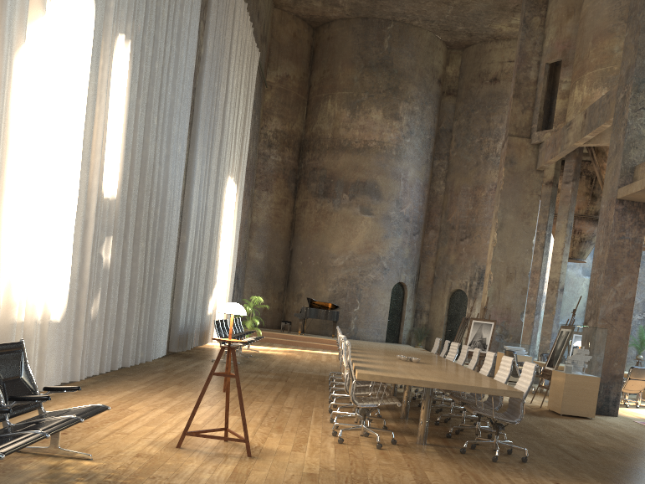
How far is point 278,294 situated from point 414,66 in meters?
9.48

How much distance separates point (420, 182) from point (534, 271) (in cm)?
770

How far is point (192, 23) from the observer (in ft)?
45.6

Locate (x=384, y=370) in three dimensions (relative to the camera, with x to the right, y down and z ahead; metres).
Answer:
(0.64, 1.32, 7.50)

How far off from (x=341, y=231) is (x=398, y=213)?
219 cm

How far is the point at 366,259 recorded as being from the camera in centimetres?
2660

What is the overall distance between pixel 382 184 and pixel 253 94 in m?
6.08

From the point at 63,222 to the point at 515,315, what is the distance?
14.3 metres

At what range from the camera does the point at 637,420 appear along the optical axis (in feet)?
41.3

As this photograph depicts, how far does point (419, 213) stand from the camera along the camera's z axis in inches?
1095

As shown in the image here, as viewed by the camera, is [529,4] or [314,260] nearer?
[529,4]

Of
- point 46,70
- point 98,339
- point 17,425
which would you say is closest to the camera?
point 17,425

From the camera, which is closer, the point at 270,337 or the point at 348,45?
the point at 270,337

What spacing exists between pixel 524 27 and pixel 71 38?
1531 centimetres

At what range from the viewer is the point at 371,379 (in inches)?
269

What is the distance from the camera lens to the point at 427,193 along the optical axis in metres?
28.4

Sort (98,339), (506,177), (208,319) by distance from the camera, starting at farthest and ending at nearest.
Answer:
(506,177), (208,319), (98,339)

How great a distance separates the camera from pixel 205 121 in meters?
16.0

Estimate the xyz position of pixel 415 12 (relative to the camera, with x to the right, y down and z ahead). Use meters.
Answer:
(3.15, -7.61, 26.38)

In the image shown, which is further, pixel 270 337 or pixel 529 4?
pixel 270 337

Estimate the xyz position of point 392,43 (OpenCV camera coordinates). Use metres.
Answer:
(2.48, -6.84, 27.26)

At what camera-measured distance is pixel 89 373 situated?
952cm

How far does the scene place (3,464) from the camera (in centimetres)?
496
